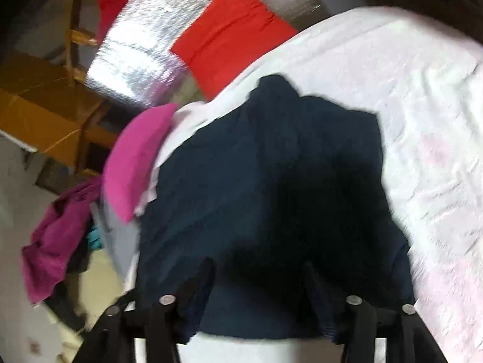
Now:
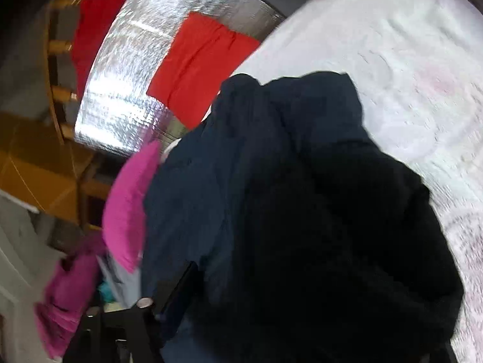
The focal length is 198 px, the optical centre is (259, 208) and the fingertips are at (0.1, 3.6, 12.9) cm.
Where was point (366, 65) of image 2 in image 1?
[387, 111]
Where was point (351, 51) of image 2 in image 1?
[379, 91]
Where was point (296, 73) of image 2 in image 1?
[327, 92]
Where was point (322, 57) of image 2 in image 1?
[352, 84]
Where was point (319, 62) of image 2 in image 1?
[349, 88]
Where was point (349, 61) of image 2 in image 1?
[373, 100]
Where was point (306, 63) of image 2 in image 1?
[337, 84]
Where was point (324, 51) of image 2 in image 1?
[356, 78]
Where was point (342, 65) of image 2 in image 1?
[366, 101]
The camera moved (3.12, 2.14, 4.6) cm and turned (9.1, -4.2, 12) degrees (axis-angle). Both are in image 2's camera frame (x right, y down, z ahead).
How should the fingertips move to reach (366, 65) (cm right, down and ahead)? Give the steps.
Same point in image 1: (387, 111)
Lens distortion: too large to triangulate
Estimated depth ≈ 12.0 cm
Right of the camera ≈ 9.5 cm
Down from the camera ≈ -12.5 cm
Offset = (right, down, depth) - fingertips = (9.5, -12.5, 12.0) - (0.1, 3.6, 12.9) = (9.4, -16.1, -0.9) cm
Would the fingertips close on that exact spot? no
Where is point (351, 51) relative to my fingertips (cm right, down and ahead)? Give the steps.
Same point in image 1: (379, 91)
Lens distortion: too large to triangulate
Estimated depth ≈ 13.4 cm
Right of the camera ≈ 9.3 cm
Down from the camera ≈ -15.6 cm
Offset = (right, down, depth) - fingertips = (9.3, -15.6, 13.4) - (0.1, 3.6, 12.9) = (9.2, -19.2, 0.5) cm
Would the fingertips close on that exact spot? no
